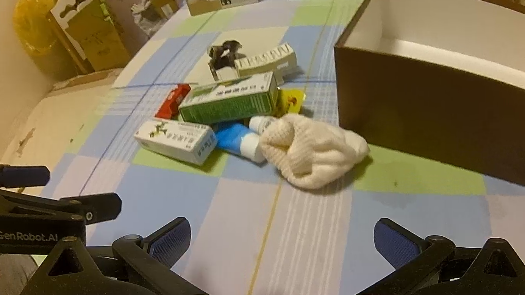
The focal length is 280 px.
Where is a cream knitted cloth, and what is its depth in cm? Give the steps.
Pixel: (313, 152)
Opposite edges: (260, 138), (351, 168)
Span in pixels = √((351 - 260)² + (168 - 138)²) = 96 px
Real span ≈ 9.5 cm
Depth = focal length × real span / span in pixels = 280 × 9.5 / 96 = 27.7 cm
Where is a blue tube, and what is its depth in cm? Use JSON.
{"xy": [238, 141], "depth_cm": 31.9}
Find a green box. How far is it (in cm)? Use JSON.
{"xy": [228, 103], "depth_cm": 32.3}
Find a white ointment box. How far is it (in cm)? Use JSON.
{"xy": [175, 142], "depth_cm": 31.8}
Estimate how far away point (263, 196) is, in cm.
29.5
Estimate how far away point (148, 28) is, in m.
1.102
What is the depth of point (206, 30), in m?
0.582
